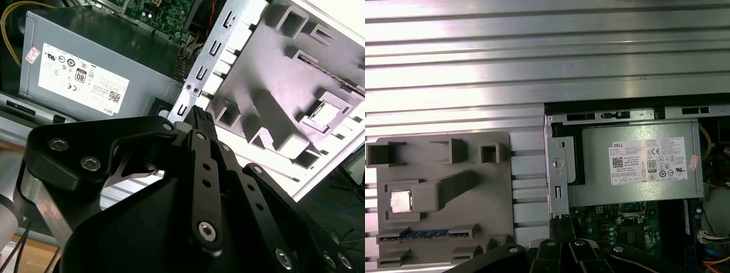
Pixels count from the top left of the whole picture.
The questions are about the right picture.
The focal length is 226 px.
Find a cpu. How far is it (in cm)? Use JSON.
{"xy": [401, 201], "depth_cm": 35.2}
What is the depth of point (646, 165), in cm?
22.3
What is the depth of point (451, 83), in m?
0.381
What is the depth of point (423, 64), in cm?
38.1
